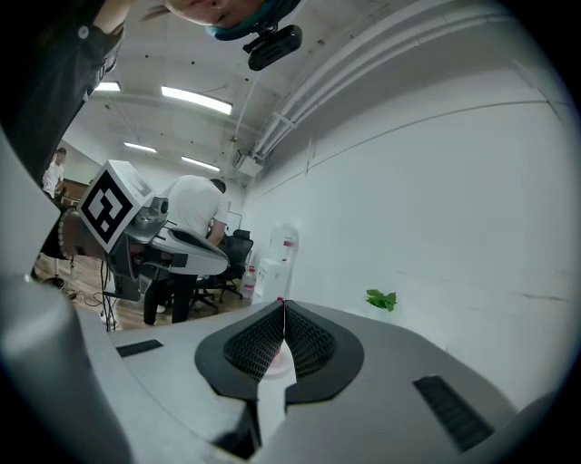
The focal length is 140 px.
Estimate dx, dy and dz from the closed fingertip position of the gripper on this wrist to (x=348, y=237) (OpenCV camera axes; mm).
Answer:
(474, -12, 939)

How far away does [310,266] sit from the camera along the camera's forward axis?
4.414 feet

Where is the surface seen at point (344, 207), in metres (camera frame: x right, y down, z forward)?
(0.477, -0.225, 1.136)

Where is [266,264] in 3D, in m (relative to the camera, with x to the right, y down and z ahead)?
(-0.271, 0.364, 1.540)

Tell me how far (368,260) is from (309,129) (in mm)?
2309

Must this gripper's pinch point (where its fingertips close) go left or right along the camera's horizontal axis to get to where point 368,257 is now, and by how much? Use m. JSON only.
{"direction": "right", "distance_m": 0.547}

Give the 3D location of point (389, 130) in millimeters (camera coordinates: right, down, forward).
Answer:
(816, -842, 808)

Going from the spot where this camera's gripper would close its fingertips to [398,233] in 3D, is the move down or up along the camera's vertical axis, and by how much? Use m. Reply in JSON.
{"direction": "up", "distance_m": 0.049}

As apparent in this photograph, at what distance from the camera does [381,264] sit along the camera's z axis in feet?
2.526

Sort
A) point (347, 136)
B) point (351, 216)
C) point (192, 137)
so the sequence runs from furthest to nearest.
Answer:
point (192, 137), point (347, 136), point (351, 216)

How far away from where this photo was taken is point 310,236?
144.1cm

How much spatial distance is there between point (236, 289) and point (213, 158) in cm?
429.1

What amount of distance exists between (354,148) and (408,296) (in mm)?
1302

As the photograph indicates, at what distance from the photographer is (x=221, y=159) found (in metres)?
4.069

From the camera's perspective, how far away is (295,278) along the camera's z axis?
1510 millimetres

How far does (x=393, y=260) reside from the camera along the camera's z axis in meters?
0.708

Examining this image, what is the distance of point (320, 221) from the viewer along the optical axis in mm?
1371

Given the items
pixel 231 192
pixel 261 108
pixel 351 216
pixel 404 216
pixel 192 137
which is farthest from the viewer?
pixel 231 192

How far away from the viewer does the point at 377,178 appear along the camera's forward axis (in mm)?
897

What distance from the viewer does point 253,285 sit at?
2241 millimetres

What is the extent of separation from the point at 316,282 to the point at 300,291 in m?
0.266

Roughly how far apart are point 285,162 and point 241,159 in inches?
52.68

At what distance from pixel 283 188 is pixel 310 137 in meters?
0.969

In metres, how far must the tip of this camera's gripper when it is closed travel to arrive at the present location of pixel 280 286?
1.547

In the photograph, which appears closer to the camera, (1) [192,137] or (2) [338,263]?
(2) [338,263]

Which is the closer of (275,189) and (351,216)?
(351,216)

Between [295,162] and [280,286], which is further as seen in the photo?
[295,162]
